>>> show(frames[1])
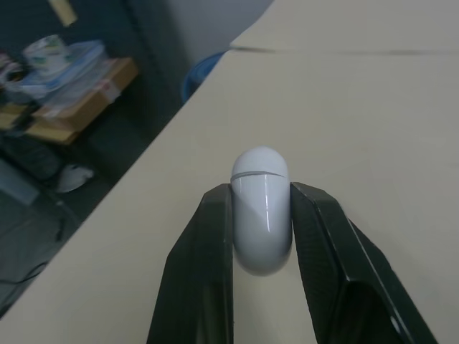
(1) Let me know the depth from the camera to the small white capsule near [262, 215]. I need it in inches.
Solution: Roughly 3.3 inches.
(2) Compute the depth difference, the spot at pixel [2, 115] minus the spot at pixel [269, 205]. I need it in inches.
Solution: Roughly 29.9 inches.
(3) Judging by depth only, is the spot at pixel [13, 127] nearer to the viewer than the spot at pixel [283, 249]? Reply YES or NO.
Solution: NO.
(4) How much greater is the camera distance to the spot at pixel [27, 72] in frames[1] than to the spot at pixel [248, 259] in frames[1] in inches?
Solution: Roughly 28.2 inches.
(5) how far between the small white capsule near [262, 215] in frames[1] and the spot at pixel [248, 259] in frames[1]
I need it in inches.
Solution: Roughly 0.5 inches.
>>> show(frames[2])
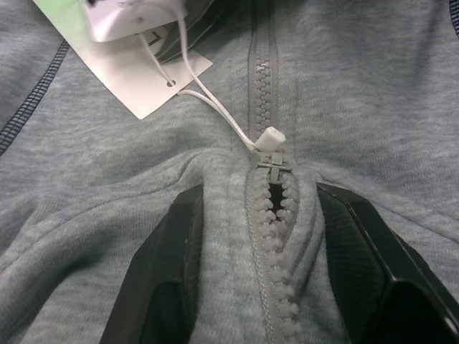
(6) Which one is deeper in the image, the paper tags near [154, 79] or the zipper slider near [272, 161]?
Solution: The paper tags.
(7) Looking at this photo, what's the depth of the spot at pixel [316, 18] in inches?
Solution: Roughly 4.8 inches.
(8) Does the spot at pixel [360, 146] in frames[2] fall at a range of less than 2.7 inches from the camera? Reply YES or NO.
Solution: NO.
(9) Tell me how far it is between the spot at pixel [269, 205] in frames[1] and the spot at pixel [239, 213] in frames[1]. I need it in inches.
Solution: Roughly 0.4 inches.
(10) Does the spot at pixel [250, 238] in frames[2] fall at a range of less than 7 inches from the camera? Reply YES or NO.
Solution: YES.
